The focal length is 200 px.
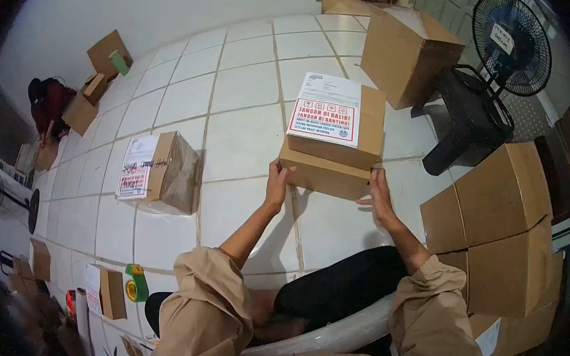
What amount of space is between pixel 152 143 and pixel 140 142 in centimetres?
6.6

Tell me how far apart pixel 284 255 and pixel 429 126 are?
0.76 metres

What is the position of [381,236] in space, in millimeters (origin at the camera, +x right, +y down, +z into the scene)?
(300, 183, 563)

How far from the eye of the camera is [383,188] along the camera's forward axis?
15.84 inches

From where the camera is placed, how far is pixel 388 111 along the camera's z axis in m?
0.71

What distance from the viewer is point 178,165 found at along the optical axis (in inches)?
21.66

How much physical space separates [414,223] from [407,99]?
0.48m

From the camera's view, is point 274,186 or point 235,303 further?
point 274,186

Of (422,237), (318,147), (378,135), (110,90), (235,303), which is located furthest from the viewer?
(110,90)

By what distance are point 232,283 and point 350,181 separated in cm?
36.9

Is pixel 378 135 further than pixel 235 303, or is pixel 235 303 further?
pixel 378 135

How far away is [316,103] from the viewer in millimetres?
427

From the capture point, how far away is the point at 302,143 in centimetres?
45.1

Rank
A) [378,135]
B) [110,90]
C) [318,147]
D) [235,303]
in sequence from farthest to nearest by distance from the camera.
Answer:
[110,90], [318,147], [378,135], [235,303]

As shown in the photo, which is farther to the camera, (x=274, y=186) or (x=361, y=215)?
(x=361, y=215)

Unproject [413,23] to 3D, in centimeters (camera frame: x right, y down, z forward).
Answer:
(53.6, -64.3, 52.9)

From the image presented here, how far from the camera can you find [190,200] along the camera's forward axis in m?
0.62

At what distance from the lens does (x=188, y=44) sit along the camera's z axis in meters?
1.10

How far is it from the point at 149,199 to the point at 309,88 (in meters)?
0.51

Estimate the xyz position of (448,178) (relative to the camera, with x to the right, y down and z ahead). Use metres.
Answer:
(0.583, 0.008, 0.551)

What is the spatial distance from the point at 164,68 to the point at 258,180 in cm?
106.4

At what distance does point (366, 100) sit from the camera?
0.43m

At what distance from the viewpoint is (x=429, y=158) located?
577 millimetres
